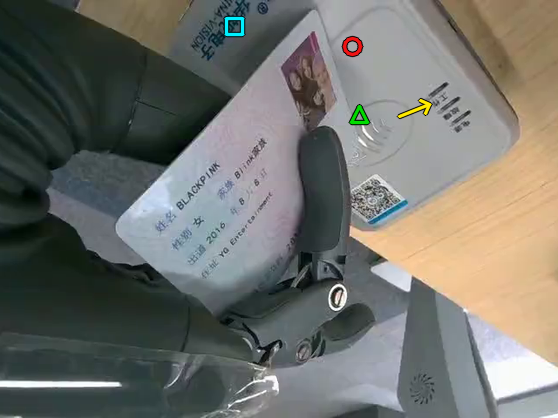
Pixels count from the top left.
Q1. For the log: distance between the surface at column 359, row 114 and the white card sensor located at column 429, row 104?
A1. roughly 2.5 cm

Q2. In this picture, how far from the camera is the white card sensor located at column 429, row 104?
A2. That's 13.2 cm.

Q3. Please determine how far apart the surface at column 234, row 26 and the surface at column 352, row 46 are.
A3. Roughly 3.8 cm in a straight line.

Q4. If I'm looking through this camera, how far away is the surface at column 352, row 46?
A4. It's roughly 12.1 cm from the lens.

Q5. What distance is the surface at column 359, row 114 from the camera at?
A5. 13.7 cm, roughly.

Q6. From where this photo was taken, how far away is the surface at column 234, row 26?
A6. Looks like 11.9 cm.

